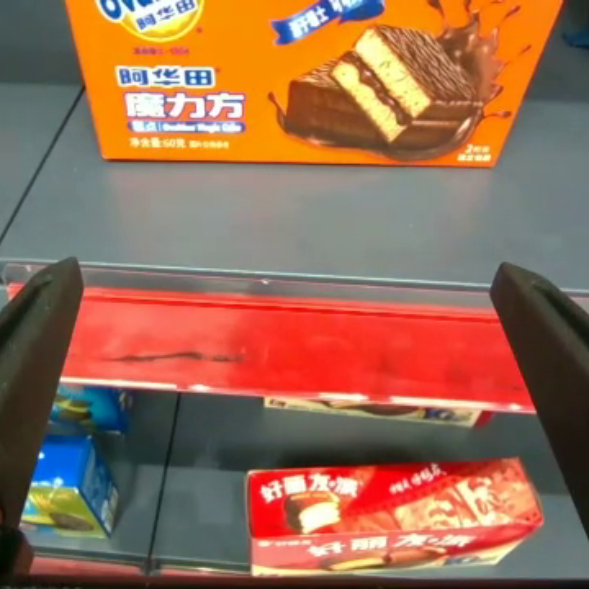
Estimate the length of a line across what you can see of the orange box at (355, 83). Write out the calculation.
Real size: about 17.4 cm
Endpoints: (84, 83), (529, 83)
Size in pixels = 529 - 84 = 445 px
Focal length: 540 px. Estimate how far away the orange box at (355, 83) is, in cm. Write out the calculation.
Distance from the camera = focal length * real size / size in pixels = 540 * 17.4 / 445 = 21.1 cm
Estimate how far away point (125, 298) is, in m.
0.196
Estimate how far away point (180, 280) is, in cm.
19.6
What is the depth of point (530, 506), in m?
0.438
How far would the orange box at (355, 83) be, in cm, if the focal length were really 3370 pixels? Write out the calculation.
Distance from the camera = focal length * real size / size in pixels = 3370 * 17.4 / 445 = 131.8 cm
